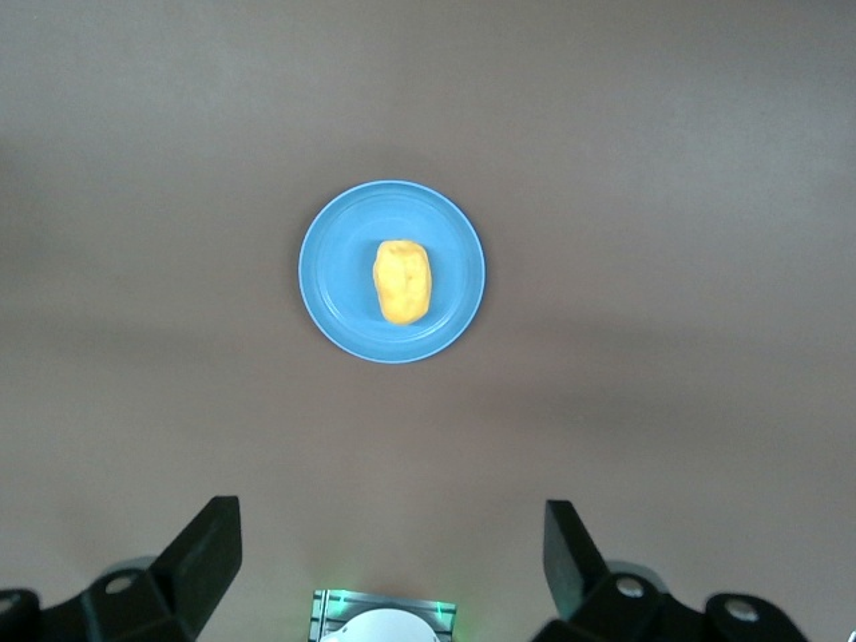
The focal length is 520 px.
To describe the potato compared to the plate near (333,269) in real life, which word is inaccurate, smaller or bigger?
Bigger
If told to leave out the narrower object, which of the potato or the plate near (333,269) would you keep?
The plate
